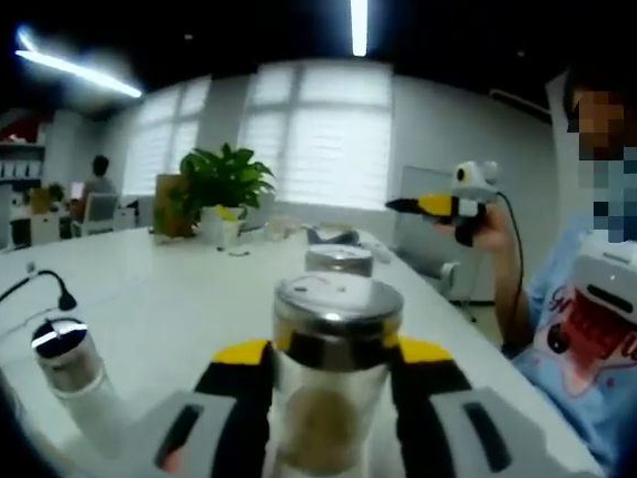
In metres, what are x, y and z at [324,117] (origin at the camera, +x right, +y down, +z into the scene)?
(0.050, -1.305, 2.262)

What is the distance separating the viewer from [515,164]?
1.991 m

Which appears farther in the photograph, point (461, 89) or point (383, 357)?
point (461, 89)

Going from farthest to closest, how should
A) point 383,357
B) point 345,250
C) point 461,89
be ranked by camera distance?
point 461,89 → point 345,250 → point 383,357

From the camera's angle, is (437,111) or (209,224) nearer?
(209,224)

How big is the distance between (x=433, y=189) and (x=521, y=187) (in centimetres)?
147.7

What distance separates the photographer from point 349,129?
2242 millimetres

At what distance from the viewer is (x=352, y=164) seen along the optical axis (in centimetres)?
227.4

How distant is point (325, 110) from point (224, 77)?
5.097 feet

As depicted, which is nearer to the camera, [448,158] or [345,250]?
[345,250]

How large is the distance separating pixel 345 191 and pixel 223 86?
7.096 feet

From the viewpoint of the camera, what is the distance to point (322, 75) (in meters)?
2.201

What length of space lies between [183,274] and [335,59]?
282.7cm

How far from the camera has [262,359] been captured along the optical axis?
9.2 cm

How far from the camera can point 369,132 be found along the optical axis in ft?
7.273

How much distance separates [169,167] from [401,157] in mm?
2951

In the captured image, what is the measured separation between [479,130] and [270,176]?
2.492 metres

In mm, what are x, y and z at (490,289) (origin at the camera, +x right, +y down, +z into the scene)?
(2072, 615, 2204)

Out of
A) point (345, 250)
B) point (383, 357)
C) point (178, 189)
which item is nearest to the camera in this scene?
point (383, 357)

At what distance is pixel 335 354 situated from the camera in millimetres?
72

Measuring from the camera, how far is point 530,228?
2039mm

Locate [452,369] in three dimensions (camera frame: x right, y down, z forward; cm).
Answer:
(5.4, 5.4, 7.2)

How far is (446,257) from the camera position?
191.6 centimetres
